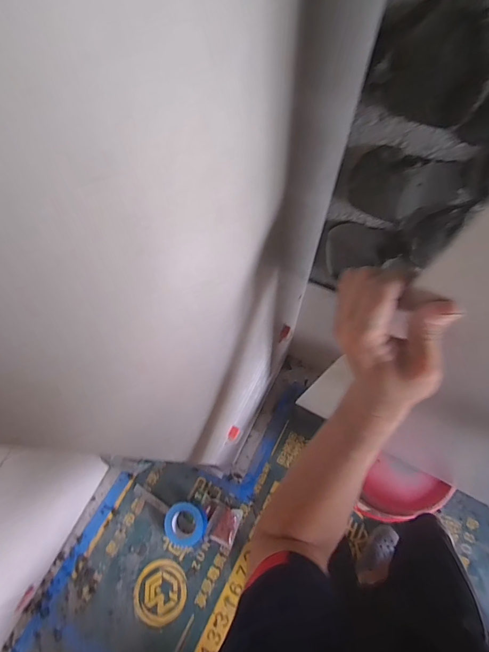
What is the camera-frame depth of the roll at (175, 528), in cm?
117.4
